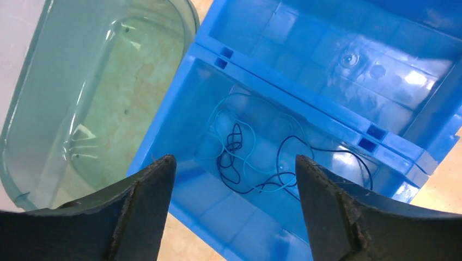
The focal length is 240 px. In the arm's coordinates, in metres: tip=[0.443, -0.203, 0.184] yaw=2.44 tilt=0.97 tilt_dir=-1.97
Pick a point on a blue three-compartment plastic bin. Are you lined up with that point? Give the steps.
Blue three-compartment plastic bin: pixel (321, 79)
Where the gripper would land if lowered straight down: (284, 150)
Error right in the image ≈ 0.045 m
Error up in the image ≈ 0.086 m
Image right, in the arm's axes = (cos(yaw), sin(yaw)) = (cos(2.44), sin(2.44)) = (-0.764, 0.645)
Image up, in the arm's axes = (-sin(yaw), cos(yaw)) = (-0.645, -0.764)
Move = error right × image right + error up × image up = 0.045 × (-0.764, 0.645) + 0.086 × (-0.645, -0.764) = (-0.090, -0.037) m
Goal = tip + move = (0.443, -0.203) + (-0.090, -0.037) = (0.353, -0.240) m
Distance to move = √((-0.090)² + (-0.037)²) = 0.097 m
Lined up (within 0.02 m)? 0.097 ≥ 0.02, so no
